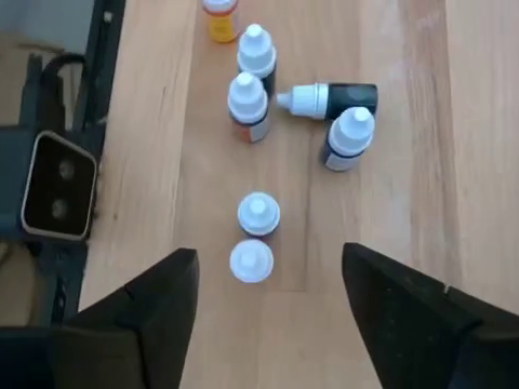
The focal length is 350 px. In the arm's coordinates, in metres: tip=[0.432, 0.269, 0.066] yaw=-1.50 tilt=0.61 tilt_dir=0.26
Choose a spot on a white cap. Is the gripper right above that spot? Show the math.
White cap: at (252, 254)
Going straight down, the gripper lands at: (275, 261)
Offset right in the image ≈ -0.009 m
Offset up in the image ≈ 0.003 m
Image right, in the arm's axes = (cos(yaw), sin(yaw)) = (cos(-1.50), sin(-1.50)) = (0.071, -0.997)
Image up, in the arm's axes = (-sin(yaw), cos(yaw)) = (0.997, 0.071)
Move = offset right · image right + offset up · image up = -0.009 · (0.071, -0.997) + 0.003 · (0.997, 0.071) = (0.002, 0.009) m
Target = tip + move = (0.432, 0.269) + (0.002, 0.009) = (0.434, 0.278) m
Distance to move = √(0.002² + 0.009²) = 0.009 m
Lined up (within 0.02 m)? 0.009 < 0.02, so yes
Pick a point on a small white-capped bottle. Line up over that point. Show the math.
Small white-capped bottle: at (256, 55)
Going straight down, the gripper lands at: (275, 261)
Offset right in the image ≈ -0.006 m
Offset up in the image ≈ 0.089 m
Image right, in the arm's axes = (cos(yaw), sin(yaw)) = (cos(-1.50), sin(-1.50)) = (0.071, -0.997)
Image up, in the arm's axes = (-sin(yaw), cos(yaw)) = (0.997, 0.071)
Move = offset right · image right + offset up · image up = -0.006 · (0.071, -0.997) + 0.089 · (0.997, 0.071) = (0.088, 0.012) m
Target = tip + move = (0.432, 0.269) + (0.088, 0.012) = (0.520, 0.281) m
Distance to move = √(0.088² + 0.012²) = 0.089 m
Already lined up (within 0.02 m)? 0.089 ≥ 0.02, so no
